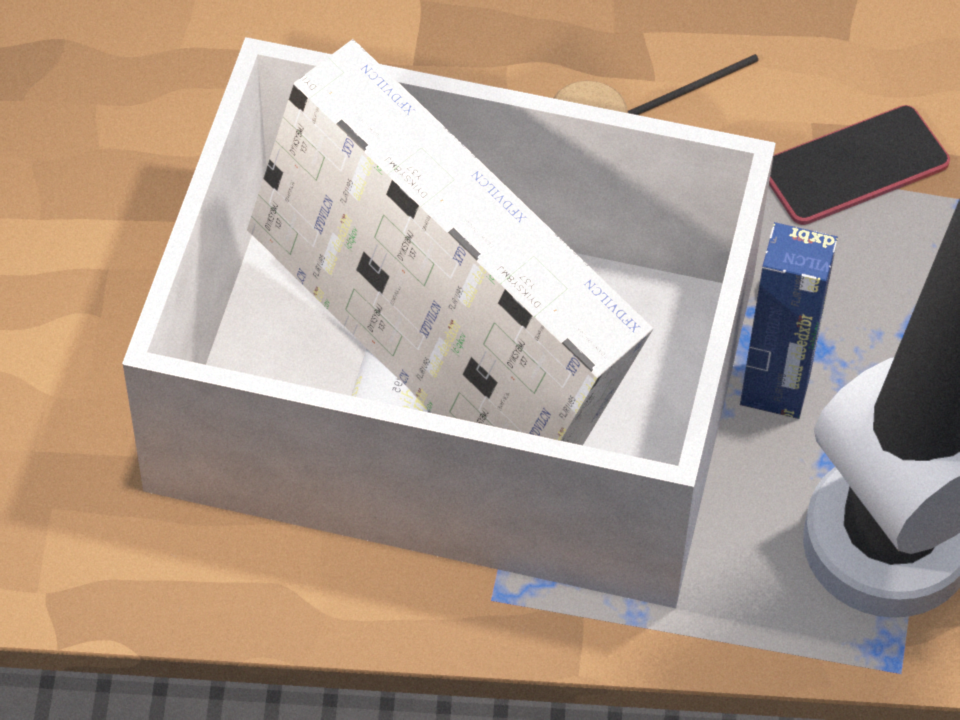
Looking through the camera, pixel (260, 566) is about 2.1 m away.
In this image, the depth of the box seen at (787, 319) is roughly 2.1 m.
Looking through the camera, the phone seen at (856, 164) is about 2.3 m away.
Pixel (138, 440) lies at roughly 2.1 m from the camera.
Relative to the camera, pixel (570, 180) sits at a depth of 2.2 m.
In this image, the depth of pixel (456, 47) is roughly 2.4 m.
